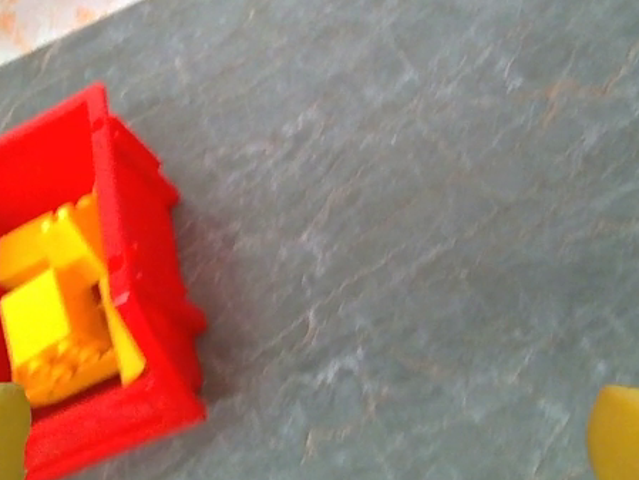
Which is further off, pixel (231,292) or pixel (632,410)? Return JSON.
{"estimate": "pixel (231,292)"}
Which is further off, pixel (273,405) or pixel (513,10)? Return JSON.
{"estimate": "pixel (513,10)"}
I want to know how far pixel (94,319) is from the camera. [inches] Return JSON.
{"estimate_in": 10.9}
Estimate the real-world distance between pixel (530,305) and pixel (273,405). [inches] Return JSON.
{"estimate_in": 4.9}
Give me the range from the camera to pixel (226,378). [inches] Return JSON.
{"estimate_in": 11.0}
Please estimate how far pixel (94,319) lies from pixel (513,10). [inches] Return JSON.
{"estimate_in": 11.6}
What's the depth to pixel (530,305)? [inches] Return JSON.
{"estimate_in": 9.7}
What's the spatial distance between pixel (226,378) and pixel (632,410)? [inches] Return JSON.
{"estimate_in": 8.6}
